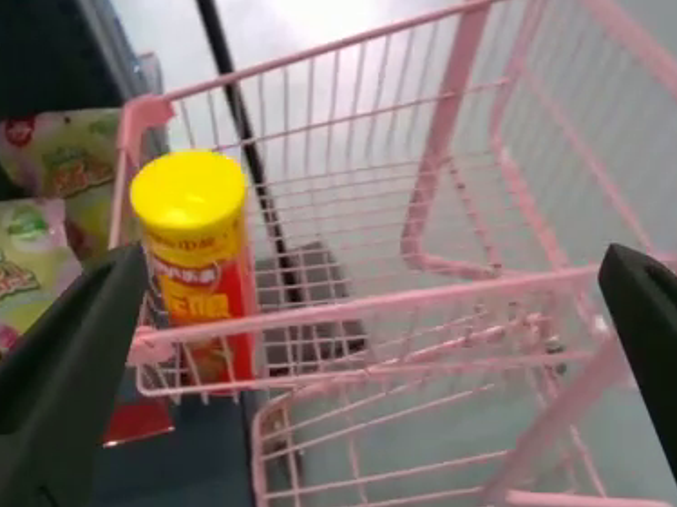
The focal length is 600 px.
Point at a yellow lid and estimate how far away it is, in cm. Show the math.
Location: (189, 189)
Edge pixels: (131, 191), (245, 191)
Size in the image = 245 - 131 = 114 px
True size: about 7.0 cm
Depth = focal length * true size / size in the image = 600 * 7.0 / 114 = 36.8 cm
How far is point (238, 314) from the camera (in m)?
0.438
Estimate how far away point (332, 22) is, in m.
2.025
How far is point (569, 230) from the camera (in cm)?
138.5
